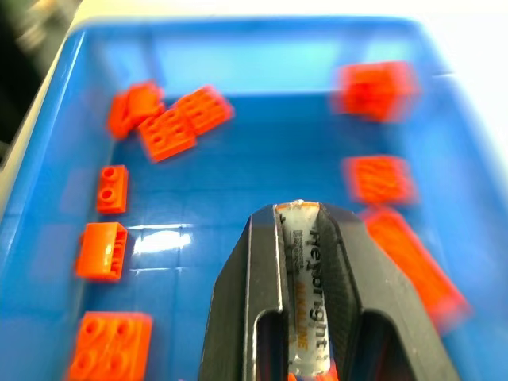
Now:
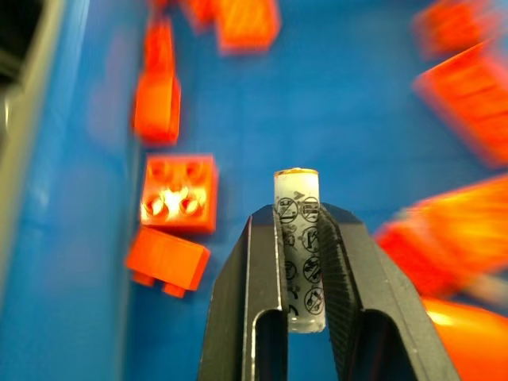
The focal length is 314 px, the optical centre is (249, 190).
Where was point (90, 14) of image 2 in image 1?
[31, 202]
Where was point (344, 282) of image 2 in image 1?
on the gripper
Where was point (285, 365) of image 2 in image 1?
on the gripper
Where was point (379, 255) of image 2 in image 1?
on the gripper
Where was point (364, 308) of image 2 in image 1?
on the gripper
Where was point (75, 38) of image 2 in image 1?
[12, 231]
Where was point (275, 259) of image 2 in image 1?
on the gripper
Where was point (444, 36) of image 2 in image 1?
[363, 187]
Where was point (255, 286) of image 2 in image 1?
on the gripper
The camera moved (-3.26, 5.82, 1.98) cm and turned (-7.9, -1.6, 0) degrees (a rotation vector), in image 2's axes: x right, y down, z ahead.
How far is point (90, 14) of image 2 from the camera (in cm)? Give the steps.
Same point in image 1: (31, 202)
Lens distortion: small
Without the rotation = (31, 202) rotated by (7.9, 1.6, 0) degrees = (43, 159)
Disparity in y = 159 − 14 = 145 px
Pixels from centre = 159 − 190 = -31 px
Depth = (focal length × move down − pixels from centre × move ahead) ÷ disparity = (314 × 5.82 − (-31) × 1.98) ÷ 145 = (1827.48 − (-61.38)) ÷ 145 = 1888.86 ÷ 145 = 13.0 cm
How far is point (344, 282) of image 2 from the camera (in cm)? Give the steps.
Same point in image 1: it moves with the camera, so can't triangulate
Estimated depth ≈ 6.5 cm
